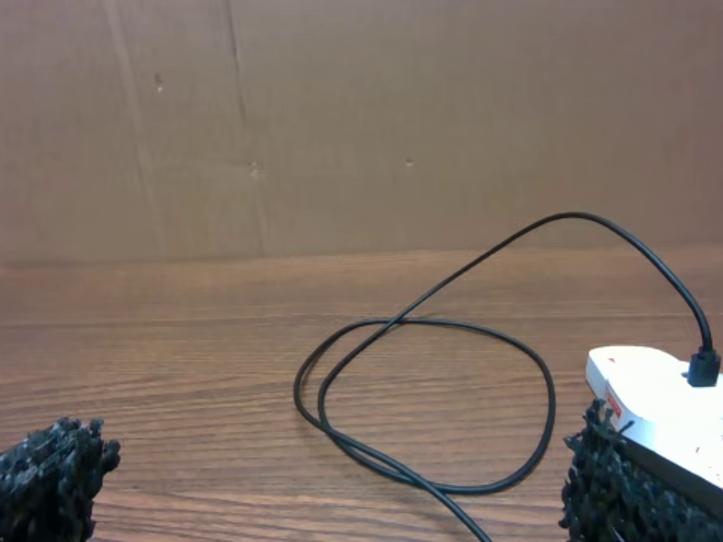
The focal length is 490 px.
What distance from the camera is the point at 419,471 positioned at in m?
0.318

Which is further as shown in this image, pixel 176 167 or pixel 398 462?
pixel 176 167

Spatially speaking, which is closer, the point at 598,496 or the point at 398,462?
the point at 598,496

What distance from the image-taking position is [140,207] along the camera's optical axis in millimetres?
634

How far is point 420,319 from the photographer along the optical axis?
18.91 inches

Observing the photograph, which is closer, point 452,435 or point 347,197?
point 452,435

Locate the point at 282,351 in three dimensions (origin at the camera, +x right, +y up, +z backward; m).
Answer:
(-0.073, -0.074, -0.447)

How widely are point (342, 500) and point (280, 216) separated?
0.403 metres

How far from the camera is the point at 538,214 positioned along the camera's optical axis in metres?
0.612

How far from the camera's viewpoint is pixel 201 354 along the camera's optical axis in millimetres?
449

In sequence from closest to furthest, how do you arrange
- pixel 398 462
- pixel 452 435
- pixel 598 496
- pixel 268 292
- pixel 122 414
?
1. pixel 598 496
2. pixel 398 462
3. pixel 452 435
4. pixel 122 414
5. pixel 268 292

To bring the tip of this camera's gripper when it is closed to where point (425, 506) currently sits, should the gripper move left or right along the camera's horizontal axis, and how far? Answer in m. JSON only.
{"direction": "right", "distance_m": 0.042}

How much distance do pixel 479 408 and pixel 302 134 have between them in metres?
0.379

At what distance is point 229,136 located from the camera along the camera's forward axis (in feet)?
1.936

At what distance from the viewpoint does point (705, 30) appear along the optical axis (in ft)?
1.704

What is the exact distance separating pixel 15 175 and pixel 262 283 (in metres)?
0.374

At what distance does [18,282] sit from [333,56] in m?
0.502

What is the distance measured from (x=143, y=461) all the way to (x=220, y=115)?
1.324 ft

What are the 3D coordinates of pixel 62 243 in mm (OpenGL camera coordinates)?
(-418, 39, -662)

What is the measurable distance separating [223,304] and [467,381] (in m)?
0.280

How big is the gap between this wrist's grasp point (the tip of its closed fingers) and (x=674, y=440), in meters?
0.269

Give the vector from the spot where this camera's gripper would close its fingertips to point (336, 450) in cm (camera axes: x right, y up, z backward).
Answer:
(-1.3, -9.0, -24.2)

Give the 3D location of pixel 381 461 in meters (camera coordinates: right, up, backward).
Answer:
(0.013, -0.123, -0.317)

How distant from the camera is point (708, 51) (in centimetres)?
52.7

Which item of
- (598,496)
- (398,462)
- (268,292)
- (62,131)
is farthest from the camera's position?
(62,131)

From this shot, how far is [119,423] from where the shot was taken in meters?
0.370

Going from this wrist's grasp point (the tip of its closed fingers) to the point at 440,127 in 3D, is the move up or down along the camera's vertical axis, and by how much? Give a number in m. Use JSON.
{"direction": "up", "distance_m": 0.202}
